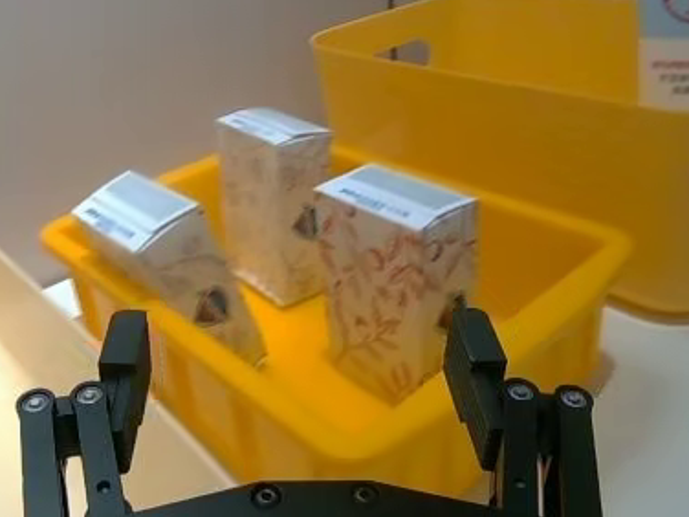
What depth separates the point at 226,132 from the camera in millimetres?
399

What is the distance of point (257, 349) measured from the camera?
14.10 inches

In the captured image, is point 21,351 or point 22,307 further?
point 21,351

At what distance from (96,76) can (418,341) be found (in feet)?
0.900

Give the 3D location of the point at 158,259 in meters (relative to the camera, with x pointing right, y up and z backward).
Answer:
(-0.078, 0.000, -0.296)

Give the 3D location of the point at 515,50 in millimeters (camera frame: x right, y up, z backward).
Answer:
(140, 172, -596)

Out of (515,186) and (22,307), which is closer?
(22,307)

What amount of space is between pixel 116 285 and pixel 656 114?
0.253 m

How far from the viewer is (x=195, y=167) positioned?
43.4cm

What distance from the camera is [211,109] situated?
50.9 cm

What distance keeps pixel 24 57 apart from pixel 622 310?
36.6 cm

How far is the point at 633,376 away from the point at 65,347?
259 millimetres

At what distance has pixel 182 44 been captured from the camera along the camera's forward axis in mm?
474

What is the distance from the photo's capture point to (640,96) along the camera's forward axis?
0.457 meters

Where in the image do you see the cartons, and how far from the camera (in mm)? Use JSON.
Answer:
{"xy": [391, 270], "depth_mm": 301}

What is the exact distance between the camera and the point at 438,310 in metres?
0.307

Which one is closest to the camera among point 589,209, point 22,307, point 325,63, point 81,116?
point 22,307

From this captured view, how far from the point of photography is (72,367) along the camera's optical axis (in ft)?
0.964
